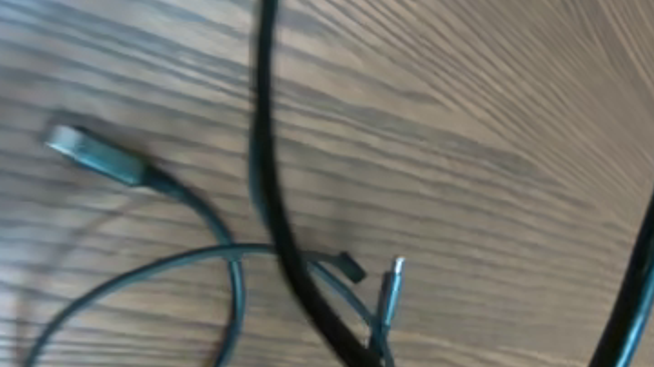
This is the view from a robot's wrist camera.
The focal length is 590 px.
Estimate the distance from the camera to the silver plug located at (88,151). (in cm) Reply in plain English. The depth of the silver plug located at (88,151) is 20cm.
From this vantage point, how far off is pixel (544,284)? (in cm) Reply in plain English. Pixel (544,284) sits 40cm from the camera.
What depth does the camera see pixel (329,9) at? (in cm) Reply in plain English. From the lens, pixel (329,9) is about 24cm away.
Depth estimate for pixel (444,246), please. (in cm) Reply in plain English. Pixel (444,246) sits 32cm from the camera.
